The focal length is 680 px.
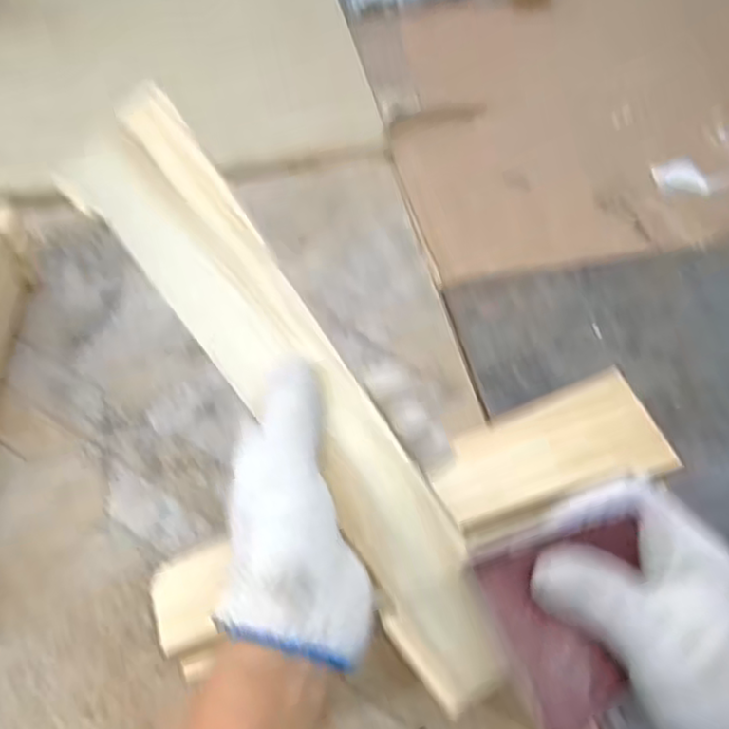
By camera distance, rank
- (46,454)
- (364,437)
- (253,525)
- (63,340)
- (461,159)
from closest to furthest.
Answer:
(253,525)
(364,437)
(46,454)
(63,340)
(461,159)

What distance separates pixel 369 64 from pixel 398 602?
27.97 inches

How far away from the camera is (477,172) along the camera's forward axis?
2.379ft

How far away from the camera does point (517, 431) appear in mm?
507

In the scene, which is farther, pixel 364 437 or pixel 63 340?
pixel 63 340

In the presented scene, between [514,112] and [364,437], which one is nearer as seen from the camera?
[364,437]

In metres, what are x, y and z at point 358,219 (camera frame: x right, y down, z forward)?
(-0.006, -0.142, 0.669)

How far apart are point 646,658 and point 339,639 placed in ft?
0.421

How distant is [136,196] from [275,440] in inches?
6.32

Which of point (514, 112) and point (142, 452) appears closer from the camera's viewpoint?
point (142, 452)

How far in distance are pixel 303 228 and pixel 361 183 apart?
0.262ft

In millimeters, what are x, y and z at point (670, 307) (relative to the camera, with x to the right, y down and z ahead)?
(275, -52, 608)

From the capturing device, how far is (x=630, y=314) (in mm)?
605

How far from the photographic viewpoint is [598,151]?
2.449 ft

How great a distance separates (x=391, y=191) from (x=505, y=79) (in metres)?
0.240

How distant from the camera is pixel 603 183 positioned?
721mm

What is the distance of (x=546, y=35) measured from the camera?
2.796 feet

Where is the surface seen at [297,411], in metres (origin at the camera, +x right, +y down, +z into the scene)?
(-0.031, 0.022, 0.314)

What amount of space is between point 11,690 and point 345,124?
599 millimetres

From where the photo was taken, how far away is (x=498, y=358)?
0.579 metres

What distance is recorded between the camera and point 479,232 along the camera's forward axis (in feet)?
2.228

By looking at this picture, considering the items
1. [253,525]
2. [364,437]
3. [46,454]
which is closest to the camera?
[253,525]

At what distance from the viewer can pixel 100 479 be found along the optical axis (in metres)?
0.512
